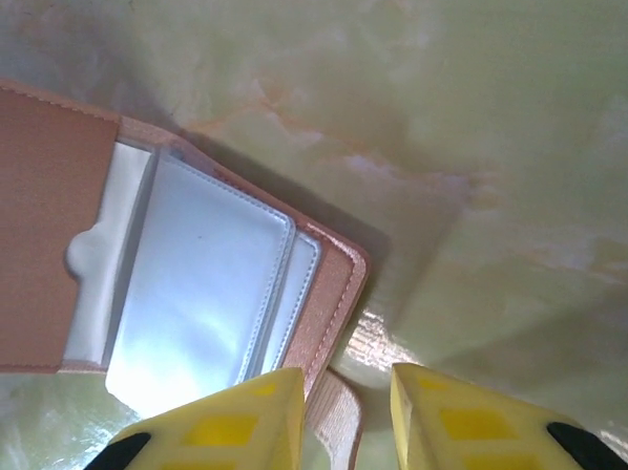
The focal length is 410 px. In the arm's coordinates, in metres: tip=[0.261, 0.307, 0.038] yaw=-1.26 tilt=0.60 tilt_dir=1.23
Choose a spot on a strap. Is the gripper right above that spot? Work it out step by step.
Strap: at (330, 422)
Spot straight below the gripper: (388, 347)
Gap right in the image: about -0.021 m
Gap up in the image: about -0.028 m
Image right, in the arm's axes = (cos(yaw), sin(yaw)) = (cos(-1.26), sin(-1.26)) = (0.306, -0.952)
Image up, in the arm's axes = (-sin(yaw), cos(yaw)) = (0.952, 0.306)
Move = gap right * image right + gap up * image up = -0.021 * (0.306, -0.952) + (-0.028) * (0.952, 0.306) = (-0.033, 0.011) m
Target = tip + move = (0.261, 0.307) + (-0.033, 0.011) = (0.228, 0.318) m
Length of the move = sqrt((-0.033)^2 + 0.011^2) = 0.035 m
Lined up (within 0.02 m)? 0.035 >= 0.02, so no
